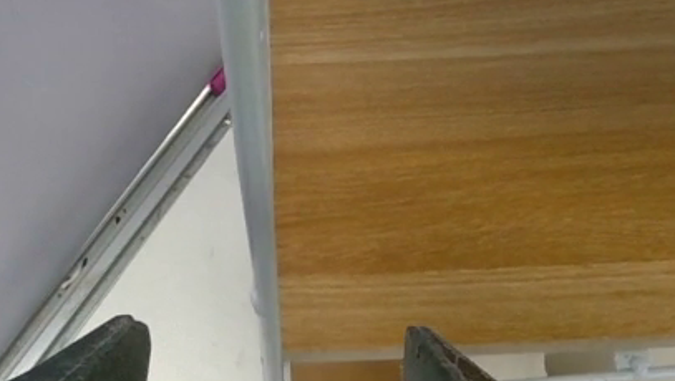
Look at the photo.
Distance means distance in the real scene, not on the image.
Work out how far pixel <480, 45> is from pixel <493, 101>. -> ~0.023 m
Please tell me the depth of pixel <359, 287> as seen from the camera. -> ~0.194 m
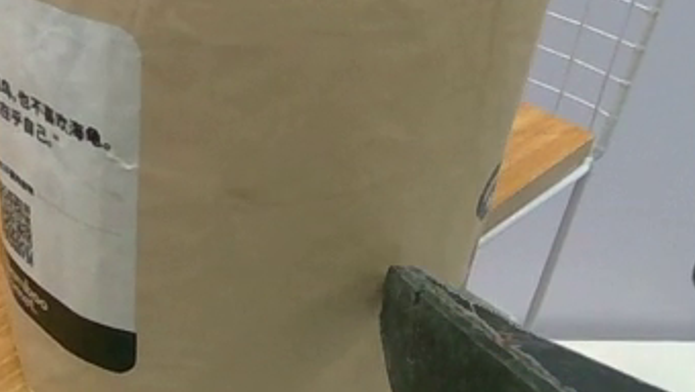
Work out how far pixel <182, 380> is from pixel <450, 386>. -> ~0.056 m
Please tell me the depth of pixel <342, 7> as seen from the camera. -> ~0.118 m
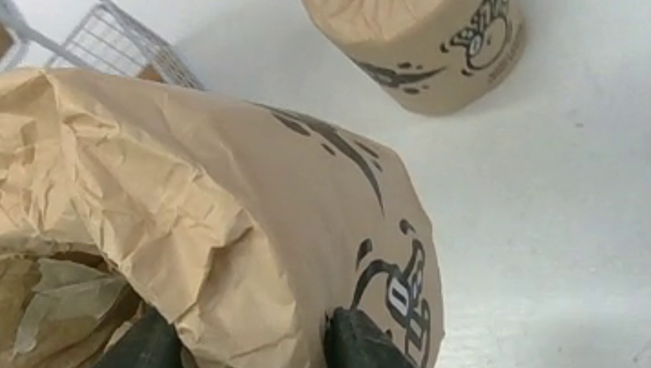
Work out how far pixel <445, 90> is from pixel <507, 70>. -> ~0.046 m
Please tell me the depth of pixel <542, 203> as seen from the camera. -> ~0.462 m
